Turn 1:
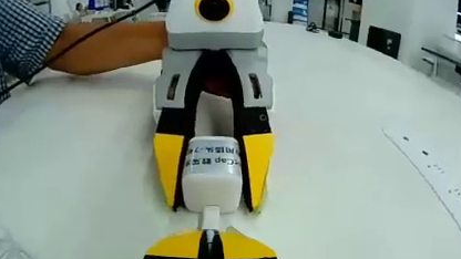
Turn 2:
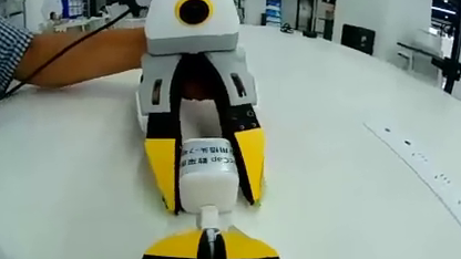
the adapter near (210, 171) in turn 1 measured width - 35 millimetres.
